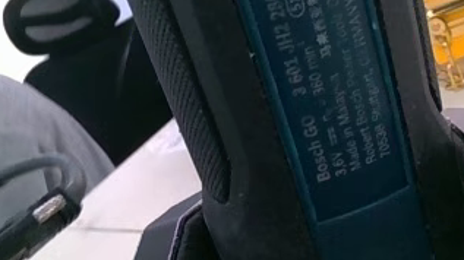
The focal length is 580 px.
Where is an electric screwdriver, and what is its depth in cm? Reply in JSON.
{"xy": [293, 65], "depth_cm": 6.0}
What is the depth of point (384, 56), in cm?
6.4
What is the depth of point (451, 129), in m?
0.076
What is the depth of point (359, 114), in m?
0.064
